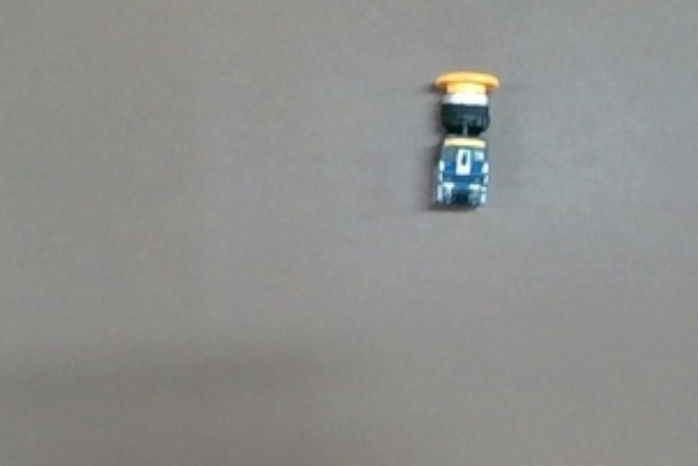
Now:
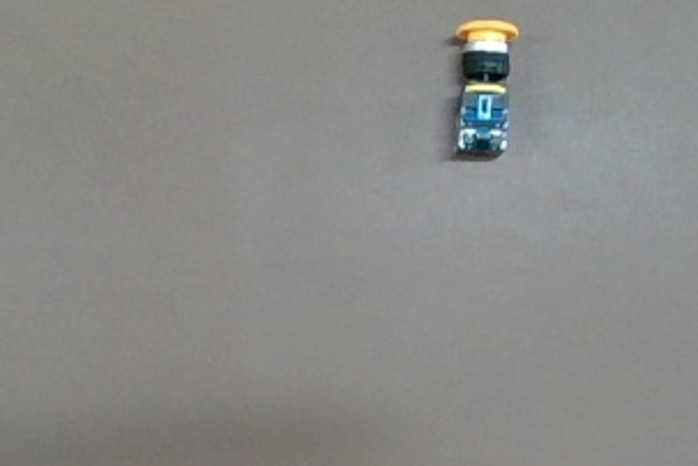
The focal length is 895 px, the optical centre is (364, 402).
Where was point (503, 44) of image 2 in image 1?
[483, 97]
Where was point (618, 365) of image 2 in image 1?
[596, 417]
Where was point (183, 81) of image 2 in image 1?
[153, 127]
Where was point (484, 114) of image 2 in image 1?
[464, 168]
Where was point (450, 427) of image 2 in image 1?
out of view
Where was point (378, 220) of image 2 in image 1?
[355, 270]
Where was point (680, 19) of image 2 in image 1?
[663, 69]
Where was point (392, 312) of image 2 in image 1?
[369, 364]
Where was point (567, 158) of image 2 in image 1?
[547, 208]
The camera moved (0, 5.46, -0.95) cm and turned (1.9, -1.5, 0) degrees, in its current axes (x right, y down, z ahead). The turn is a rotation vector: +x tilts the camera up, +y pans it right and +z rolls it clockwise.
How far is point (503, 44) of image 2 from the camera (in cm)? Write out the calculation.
Match in image 1: (483, 97)
Lens distortion: small
Corrected for the turn = (483, 97) rotated by (-1.9, 1.5, 0) degrees = (506, 129)
Parallax in y = 129 - 44 = 85 px
Pixels from centre = 129 - 402 = -273 px
Depth = (focal length * move down - pixels from centre * move ahead) / parallax = (895 * 5.46 - (-273) * (-0.95)) / 85 = (4886.7 - 259.35) / 85 = 4627.35 / 85 = 54.4 cm
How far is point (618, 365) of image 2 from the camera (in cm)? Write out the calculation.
Match in image 1: (596, 417)
Lens distortion: small
Corrected for the turn = (596, 417) rotated by (-1.9, 1.5, 0) degrees = (621, 447)
Parallax in y = 447 - 365 = 82 px
Pixels from centre = 447 - 402 = 45 px
Depth = (focal length * move down - pixels from centre * move ahead) / parallax = (895 * 5.46 - 45 * (-0.95)) / 82 = (4886.7 - (-42.75)) / 82 = 4929.45 / 82 = 60.1 cm
